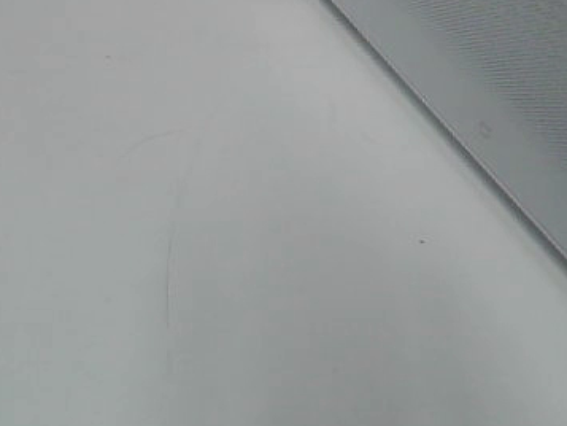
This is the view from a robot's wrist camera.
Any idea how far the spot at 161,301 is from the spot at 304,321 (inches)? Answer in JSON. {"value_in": 2.8}
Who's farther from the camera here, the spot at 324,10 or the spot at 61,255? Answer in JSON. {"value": "spot at 324,10"}
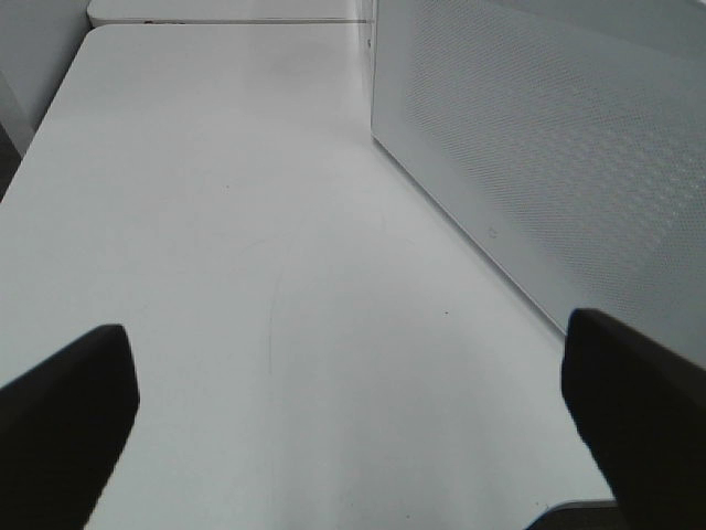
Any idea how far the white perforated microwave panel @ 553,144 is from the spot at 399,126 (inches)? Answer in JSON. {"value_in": 7.0}
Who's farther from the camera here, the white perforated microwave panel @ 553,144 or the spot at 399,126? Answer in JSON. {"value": "spot at 399,126"}
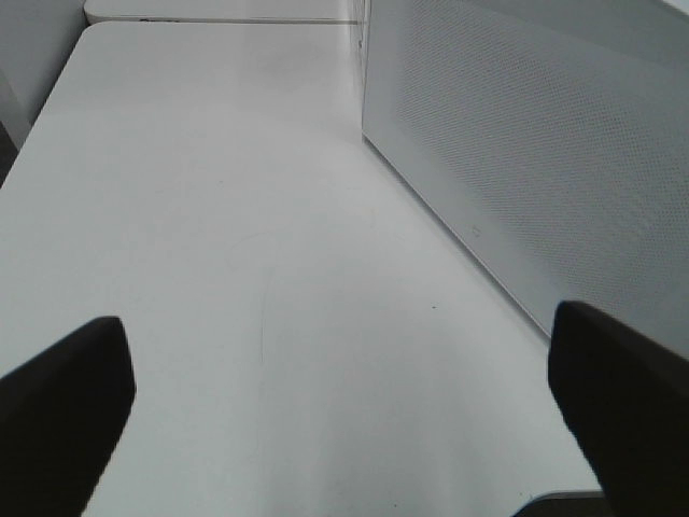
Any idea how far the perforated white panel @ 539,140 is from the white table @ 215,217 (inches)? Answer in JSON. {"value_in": 10.8}
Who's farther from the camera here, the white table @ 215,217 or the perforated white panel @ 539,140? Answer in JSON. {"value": "white table"}
